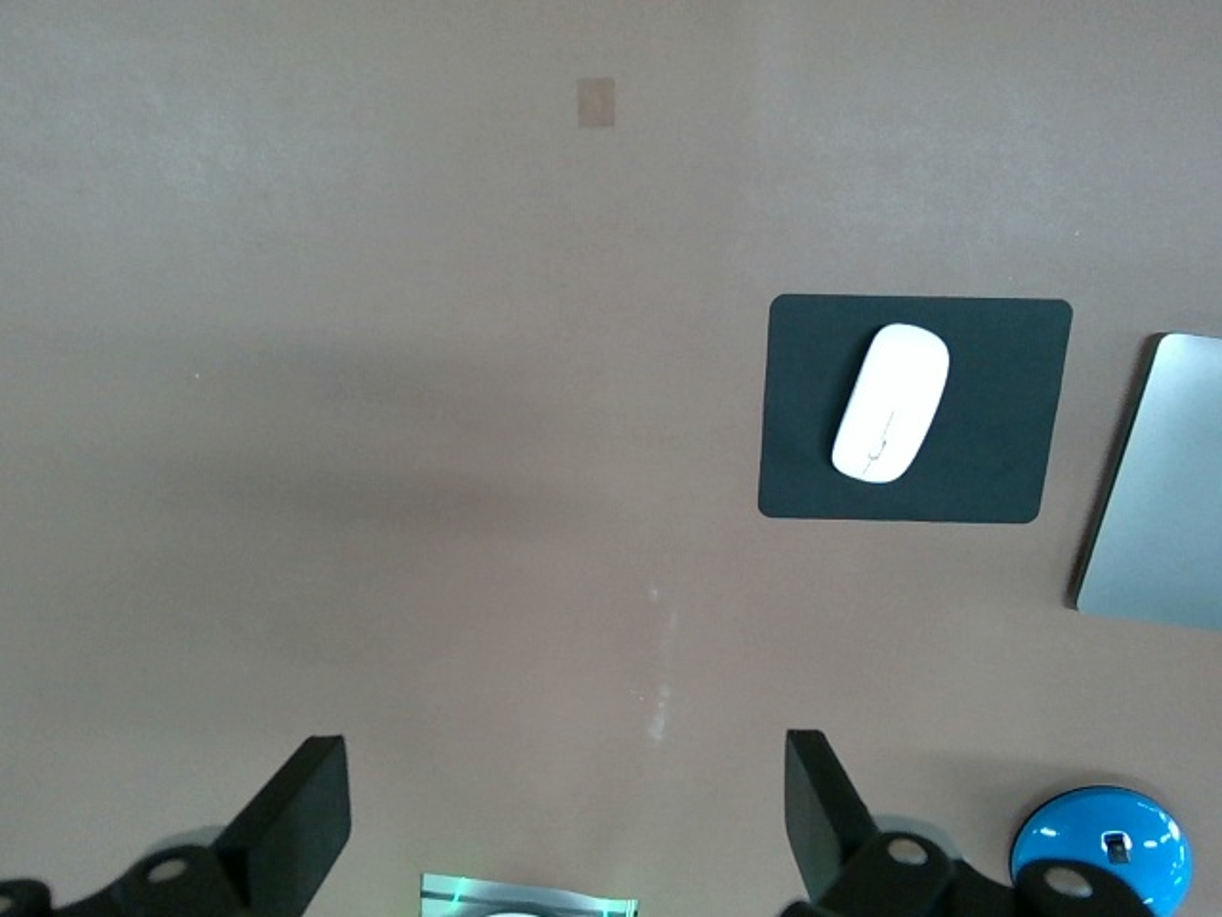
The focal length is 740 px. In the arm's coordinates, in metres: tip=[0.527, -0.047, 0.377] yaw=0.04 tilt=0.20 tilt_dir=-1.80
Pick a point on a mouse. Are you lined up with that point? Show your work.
Mouse: pixel (892, 402)
Going straight down, the gripper lands at: (631, 402)
Gap right in the image ~ 0.179 m
Gap up in the image ~ 0.003 m
Image right, in the arm's axes = (cos(yaw), sin(yaw)) = (cos(0.04), sin(0.04)) = (0.999, 0.040)
Image up, in the arm's axes = (-sin(yaw), cos(yaw)) = (-0.040, 0.999)
Move = gap right * image right + gap up * image up = 0.179 * (0.999, 0.040) + 0.003 * (-0.040, 0.999) = (0.179, 0.010) m
Target = tip + move = (0.527, -0.047) + (0.179, 0.010) = (0.706, -0.037) m
Length of the move = sqrt(0.179**2 + 0.010**2) = 0.179 m
Lined up (within 0.02 m)? 0.179 >= 0.02, so no
